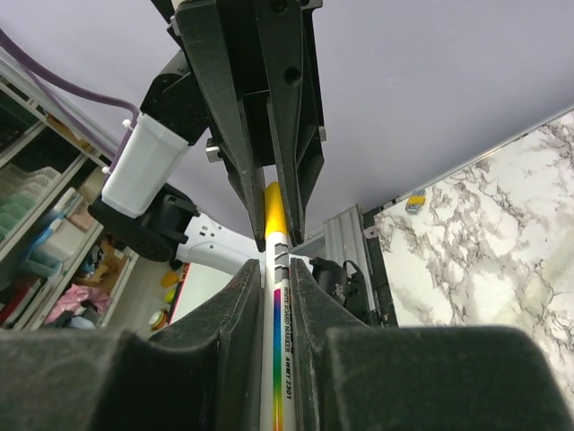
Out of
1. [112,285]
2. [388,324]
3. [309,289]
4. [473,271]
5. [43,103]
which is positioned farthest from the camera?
[112,285]

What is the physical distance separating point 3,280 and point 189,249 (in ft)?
5.994

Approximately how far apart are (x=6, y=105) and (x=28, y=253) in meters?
0.974

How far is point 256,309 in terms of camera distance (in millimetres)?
119

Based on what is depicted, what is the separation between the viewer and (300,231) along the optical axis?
0.168 m

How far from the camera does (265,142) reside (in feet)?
0.720

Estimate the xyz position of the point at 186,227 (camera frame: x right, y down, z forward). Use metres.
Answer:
(-0.147, 0.014, 0.501)

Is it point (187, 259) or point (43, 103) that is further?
point (43, 103)

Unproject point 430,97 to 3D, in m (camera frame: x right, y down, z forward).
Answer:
(0.256, -0.218, 0.637)

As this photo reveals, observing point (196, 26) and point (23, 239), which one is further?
point (23, 239)

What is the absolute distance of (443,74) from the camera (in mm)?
609

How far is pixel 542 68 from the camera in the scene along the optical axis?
598 mm

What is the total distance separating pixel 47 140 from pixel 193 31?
2671 mm

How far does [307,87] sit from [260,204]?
7.2cm

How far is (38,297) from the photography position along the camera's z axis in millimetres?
1798

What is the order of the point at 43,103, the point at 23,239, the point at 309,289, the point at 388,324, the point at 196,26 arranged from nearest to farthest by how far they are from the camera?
1. the point at 309,289
2. the point at 196,26
3. the point at 388,324
4. the point at 43,103
5. the point at 23,239

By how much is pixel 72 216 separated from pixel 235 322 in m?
2.447

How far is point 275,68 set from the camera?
172mm

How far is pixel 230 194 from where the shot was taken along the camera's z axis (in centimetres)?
80.7

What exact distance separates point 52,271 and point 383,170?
6.494ft

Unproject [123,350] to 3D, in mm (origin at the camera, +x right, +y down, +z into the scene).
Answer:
(-16, 13, 34)

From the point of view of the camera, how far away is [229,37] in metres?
0.178

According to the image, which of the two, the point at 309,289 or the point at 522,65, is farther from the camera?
the point at 522,65
